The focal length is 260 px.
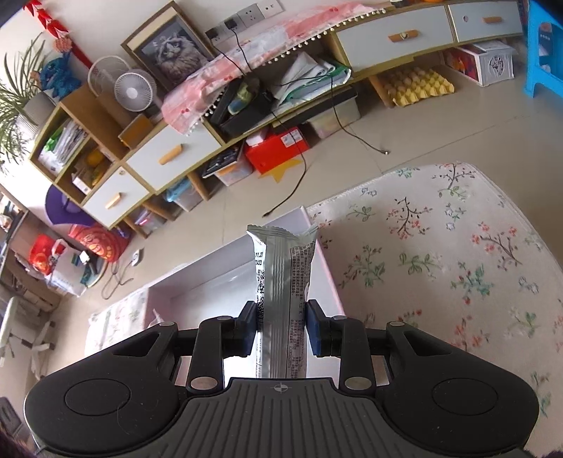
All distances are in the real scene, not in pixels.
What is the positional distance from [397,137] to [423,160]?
0.156 metres

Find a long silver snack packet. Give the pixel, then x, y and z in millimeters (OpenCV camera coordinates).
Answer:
[283, 282], at (1, 18, 119)

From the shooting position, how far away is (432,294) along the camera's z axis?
0.210 metres

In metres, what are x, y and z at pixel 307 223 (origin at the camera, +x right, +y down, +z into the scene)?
(0.029, -0.022, 0.300)

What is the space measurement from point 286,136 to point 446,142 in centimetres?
57.5

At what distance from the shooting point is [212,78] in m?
0.747

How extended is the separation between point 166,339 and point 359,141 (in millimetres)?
950

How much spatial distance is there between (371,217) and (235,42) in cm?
96.7

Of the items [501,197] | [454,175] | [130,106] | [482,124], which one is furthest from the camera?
[130,106]

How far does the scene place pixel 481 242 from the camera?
0.677ft

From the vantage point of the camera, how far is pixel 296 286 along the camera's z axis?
0.120 m

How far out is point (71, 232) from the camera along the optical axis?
116.9 centimetres

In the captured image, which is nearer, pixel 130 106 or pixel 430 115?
pixel 430 115

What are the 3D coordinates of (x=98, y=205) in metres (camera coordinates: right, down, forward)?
(-0.880, -0.182, 1.027)

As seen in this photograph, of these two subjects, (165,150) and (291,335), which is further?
(165,150)

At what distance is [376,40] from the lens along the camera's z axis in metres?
0.648

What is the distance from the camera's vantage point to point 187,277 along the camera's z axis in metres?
0.343

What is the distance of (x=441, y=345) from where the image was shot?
0.067 meters
